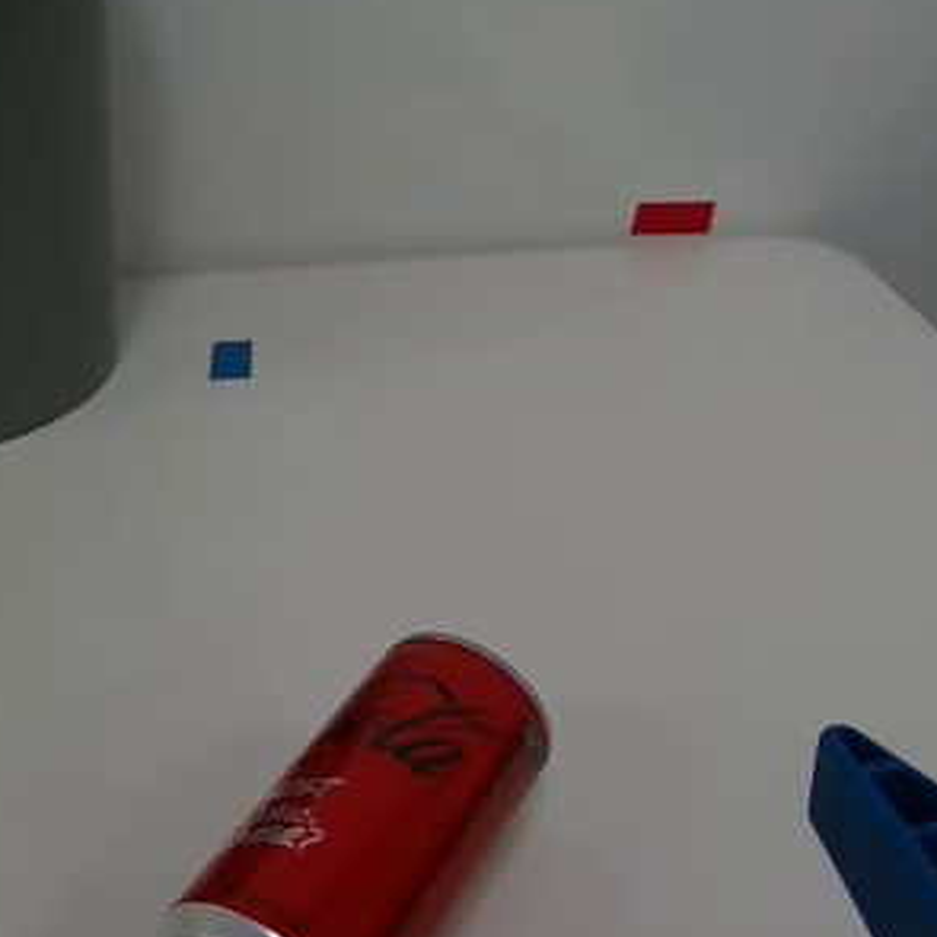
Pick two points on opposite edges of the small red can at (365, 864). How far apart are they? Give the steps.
Physical size: about 4.8 cm
Edges: (261, 801), (444, 912)
Size in pixels = sqrt((444 - 261)^2 + (912 - 801)^2) = 214 px
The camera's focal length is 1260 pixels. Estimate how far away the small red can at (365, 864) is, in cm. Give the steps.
Depth = focal length * physical size / size in pixels = 1260 * 4.8 / 214 = 28.3 cm
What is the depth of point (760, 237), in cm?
69.7
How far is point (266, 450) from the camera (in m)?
0.51
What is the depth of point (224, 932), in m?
0.26
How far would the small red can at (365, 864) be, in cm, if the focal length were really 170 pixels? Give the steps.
Depth = focal length * physical size / size in pixels = 170 * 4.8 / 214 = 3.8 cm
